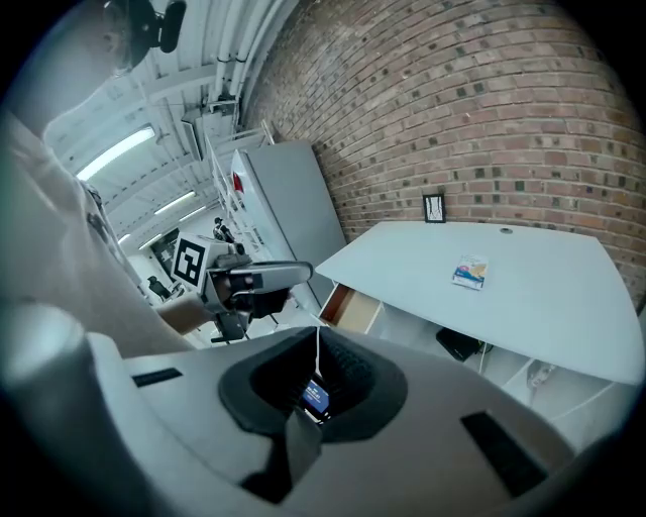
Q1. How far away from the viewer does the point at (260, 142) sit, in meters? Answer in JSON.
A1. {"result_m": 1.447}

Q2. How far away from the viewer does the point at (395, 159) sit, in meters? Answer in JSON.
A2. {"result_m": 0.720}

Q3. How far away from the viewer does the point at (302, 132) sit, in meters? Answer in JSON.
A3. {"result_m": 1.103}

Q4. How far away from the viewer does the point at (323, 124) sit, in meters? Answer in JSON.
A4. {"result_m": 0.917}

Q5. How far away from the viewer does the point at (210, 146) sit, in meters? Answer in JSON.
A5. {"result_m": 1.062}

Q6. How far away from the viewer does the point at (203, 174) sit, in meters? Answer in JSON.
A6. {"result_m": 3.269}

